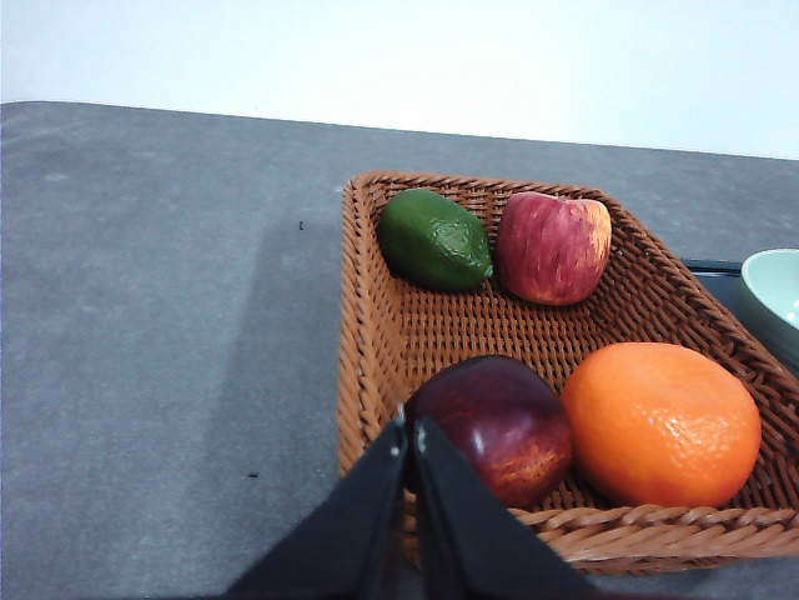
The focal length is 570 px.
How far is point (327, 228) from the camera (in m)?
0.460
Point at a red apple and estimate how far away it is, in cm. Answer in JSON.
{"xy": [552, 248], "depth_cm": 33.6}
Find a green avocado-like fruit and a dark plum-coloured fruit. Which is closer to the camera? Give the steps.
Green avocado-like fruit: at (436, 239), depth ≈ 34.7 cm
Dark plum-coloured fruit: at (490, 426), depth ≈ 20.0 cm
Compare the depths: 20.0 < 34.7
Closer to the camera: dark plum-coloured fruit
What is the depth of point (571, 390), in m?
0.242
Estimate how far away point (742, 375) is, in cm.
26.5
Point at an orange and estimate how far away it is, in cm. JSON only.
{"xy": [662, 424], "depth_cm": 21.2}
